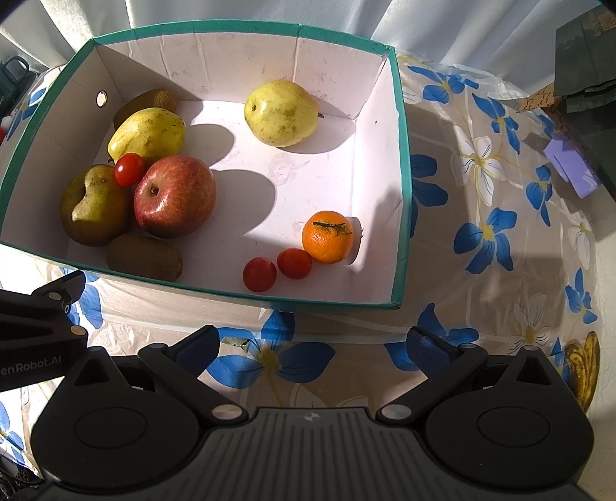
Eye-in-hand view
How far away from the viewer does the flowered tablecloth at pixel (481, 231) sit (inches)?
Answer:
The camera is 11.0 inches from the flowered tablecloth at pixel (481, 231).
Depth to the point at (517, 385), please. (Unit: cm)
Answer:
Roughly 5.6 centimeters from the viewpoint.
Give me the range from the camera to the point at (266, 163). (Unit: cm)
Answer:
Roughly 25.7 centimeters from the viewpoint.
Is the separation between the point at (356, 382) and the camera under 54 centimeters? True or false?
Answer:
true
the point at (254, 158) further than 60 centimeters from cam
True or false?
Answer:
false
